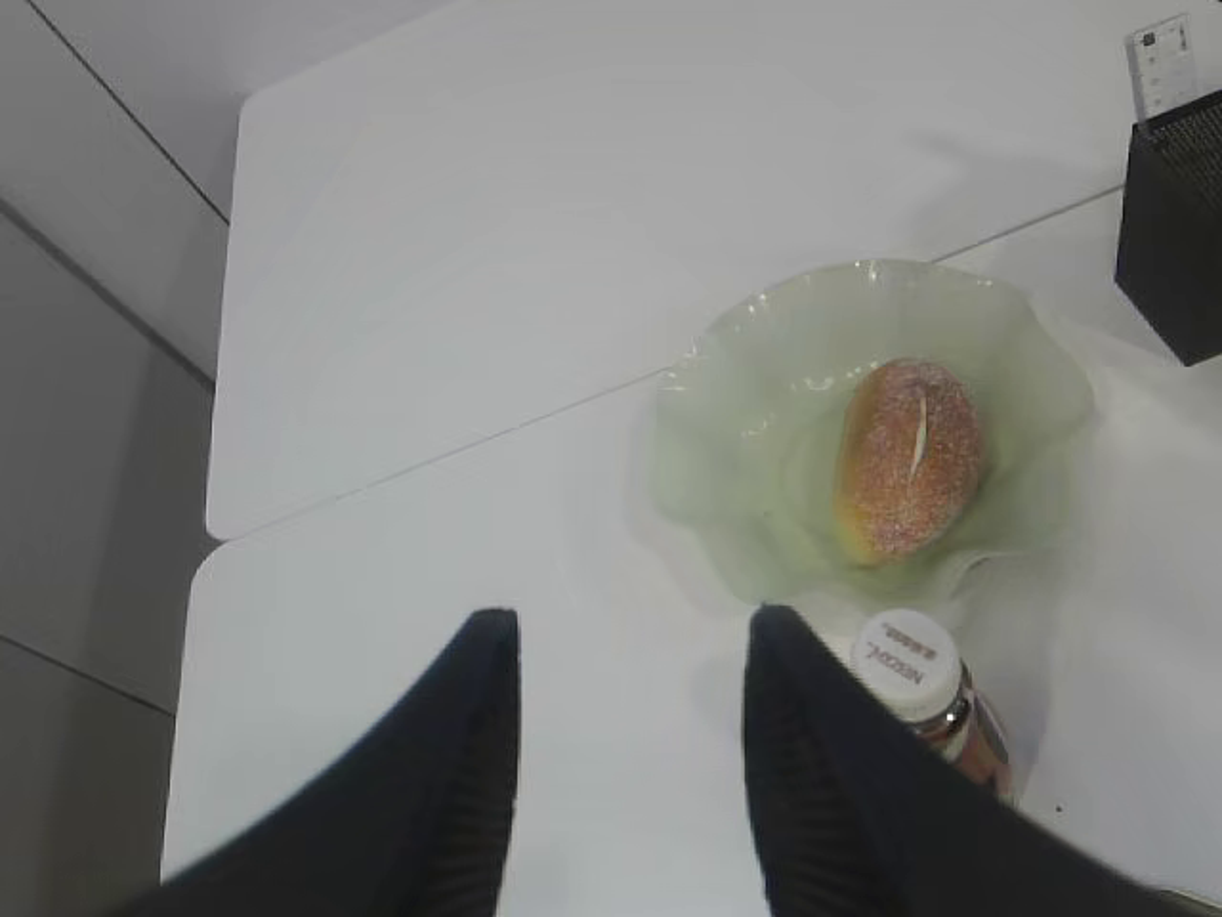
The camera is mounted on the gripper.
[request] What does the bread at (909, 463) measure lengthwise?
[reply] Looks like 10.2 cm.
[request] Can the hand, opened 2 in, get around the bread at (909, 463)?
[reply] No.
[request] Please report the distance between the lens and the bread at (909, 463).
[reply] The camera is 44.4 cm from the bread at (909, 463).
